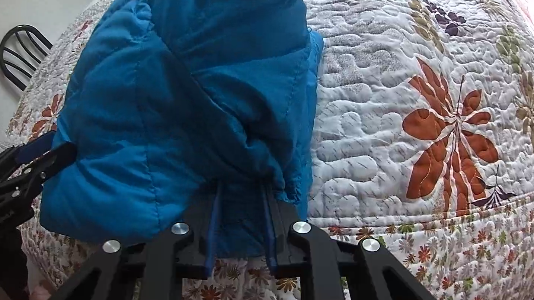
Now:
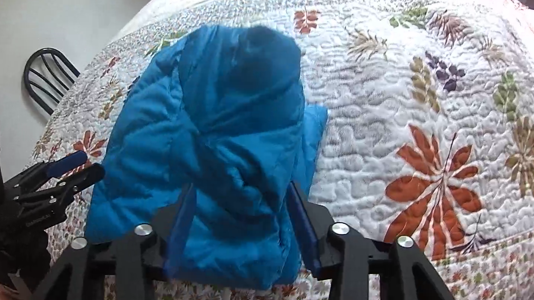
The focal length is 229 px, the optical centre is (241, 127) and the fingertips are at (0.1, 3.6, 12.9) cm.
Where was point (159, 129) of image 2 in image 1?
[121, 57]
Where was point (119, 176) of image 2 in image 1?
[80, 128]
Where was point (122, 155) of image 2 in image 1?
[82, 100]
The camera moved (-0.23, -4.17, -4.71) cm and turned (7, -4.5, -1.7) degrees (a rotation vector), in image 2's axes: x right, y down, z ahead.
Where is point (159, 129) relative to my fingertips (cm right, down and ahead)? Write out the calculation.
In image 1: (121, 57)
Lens distortion: too large to triangulate
Depth by eye ≈ 19.9 cm
Right of the camera ≈ -7.5 cm
Down from the camera ≈ 0.2 cm
Offset = (right, down, depth) - fingertips = (-7.5, 0.2, 19.9) - (0.1, 3.6, 12.9) = (-7.6, -3.4, 7.0) cm
Would closing now pinch that exact spot? no
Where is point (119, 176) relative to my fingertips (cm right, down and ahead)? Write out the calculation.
In image 1: (80, 128)
Lens distortion: too large to triangulate
Depth by eye ≈ 19.2 cm
Right of the camera ≈ -11.6 cm
Down from the camera ≈ 4.7 cm
Offset = (right, down, depth) - fingertips = (-11.6, 4.7, 19.2) - (0.1, 3.6, 12.9) = (-11.7, 1.1, 6.3) cm
Would closing now pinch that exact spot? no
